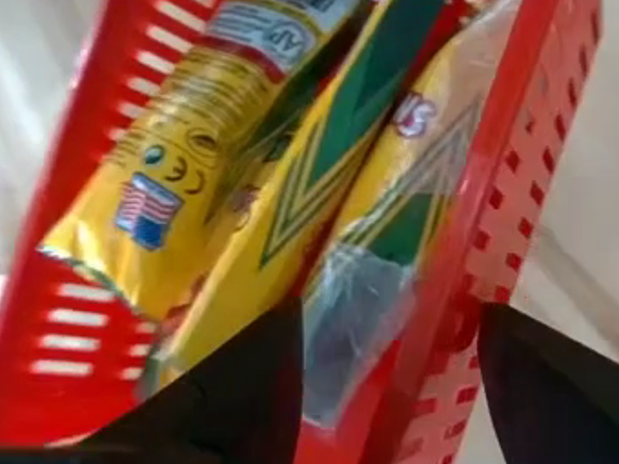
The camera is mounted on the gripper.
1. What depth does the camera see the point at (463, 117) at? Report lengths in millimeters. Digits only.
112
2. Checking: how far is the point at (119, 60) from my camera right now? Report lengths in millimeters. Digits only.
177
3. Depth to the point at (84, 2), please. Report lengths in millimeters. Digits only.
380
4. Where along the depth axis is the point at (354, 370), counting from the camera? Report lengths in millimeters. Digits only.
115
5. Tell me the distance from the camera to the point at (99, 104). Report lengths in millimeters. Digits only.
177
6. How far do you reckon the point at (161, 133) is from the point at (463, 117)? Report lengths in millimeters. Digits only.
65
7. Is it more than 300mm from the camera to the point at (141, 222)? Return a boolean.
false
